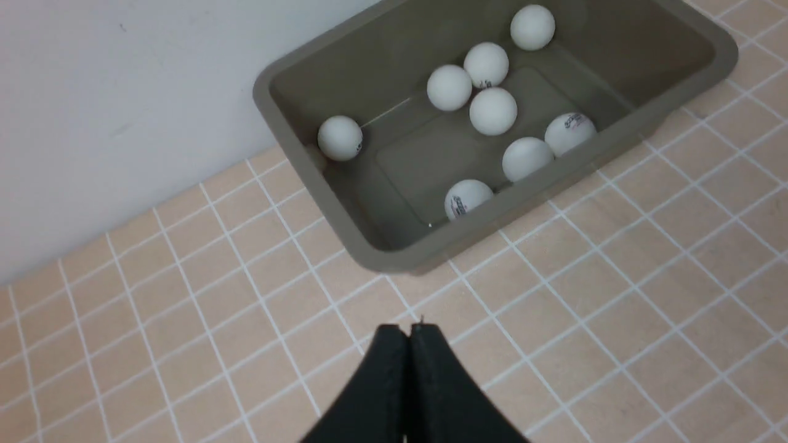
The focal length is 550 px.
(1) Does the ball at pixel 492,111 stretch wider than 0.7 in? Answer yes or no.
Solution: Yes.
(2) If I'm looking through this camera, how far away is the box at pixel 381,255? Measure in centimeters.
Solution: 34.3 cm.
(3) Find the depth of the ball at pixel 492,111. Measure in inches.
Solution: 18.3 in.
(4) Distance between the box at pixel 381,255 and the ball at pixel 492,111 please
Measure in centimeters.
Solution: 18.9 cm.
